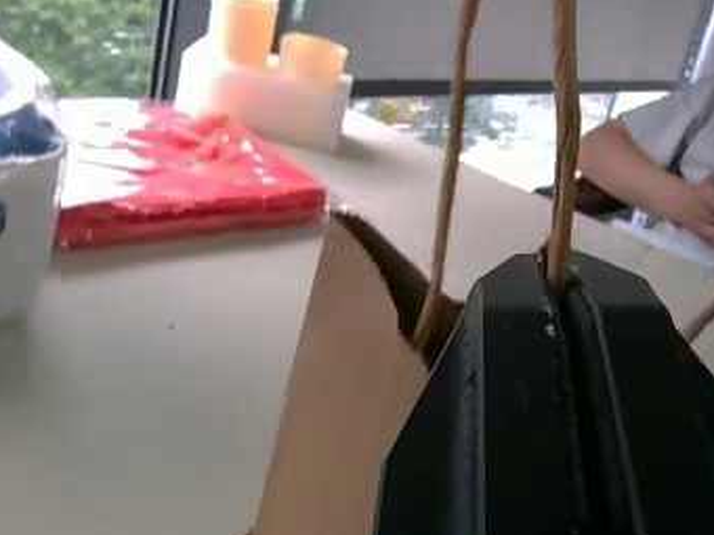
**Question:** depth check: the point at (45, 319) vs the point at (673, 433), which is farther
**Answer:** point at (45, 319)

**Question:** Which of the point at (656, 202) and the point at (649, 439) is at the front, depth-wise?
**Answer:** point at (649, 439)

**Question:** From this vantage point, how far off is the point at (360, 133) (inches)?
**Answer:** 34

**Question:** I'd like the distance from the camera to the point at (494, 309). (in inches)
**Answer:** 3

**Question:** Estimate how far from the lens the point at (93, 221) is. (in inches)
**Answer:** 20

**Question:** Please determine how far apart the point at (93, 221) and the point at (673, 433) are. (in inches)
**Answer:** 19

